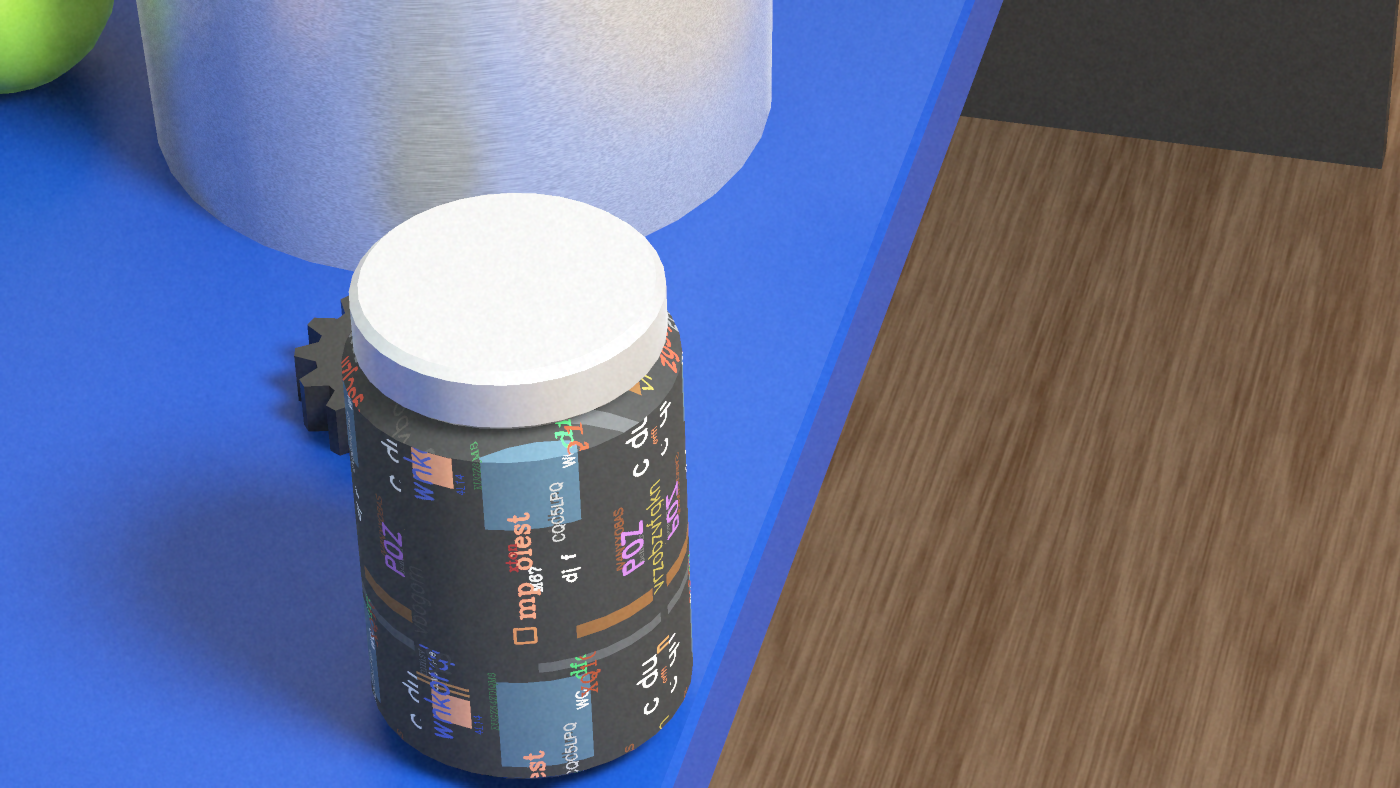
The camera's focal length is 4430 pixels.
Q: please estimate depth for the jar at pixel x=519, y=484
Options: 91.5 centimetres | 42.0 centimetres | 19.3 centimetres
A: 91.5 centimetres
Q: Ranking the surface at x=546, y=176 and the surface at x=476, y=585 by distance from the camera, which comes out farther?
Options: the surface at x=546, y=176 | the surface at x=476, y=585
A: the surface at x=546, y=176
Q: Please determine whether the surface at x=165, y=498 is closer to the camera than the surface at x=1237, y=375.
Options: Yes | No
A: Yes
